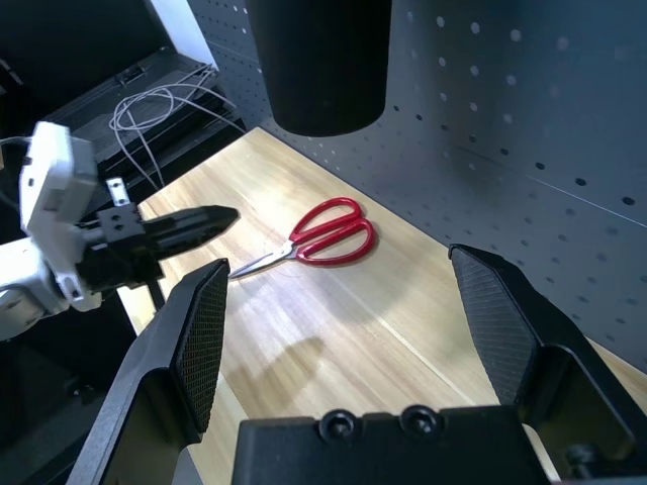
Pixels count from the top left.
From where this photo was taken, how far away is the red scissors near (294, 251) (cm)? 42.4 centimeters
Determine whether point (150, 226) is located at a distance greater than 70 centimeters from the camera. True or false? false
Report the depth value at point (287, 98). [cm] 17.9 centimeters
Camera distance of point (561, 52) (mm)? 178 millimeters
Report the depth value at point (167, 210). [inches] 20.4 inches
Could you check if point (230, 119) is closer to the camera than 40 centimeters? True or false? false
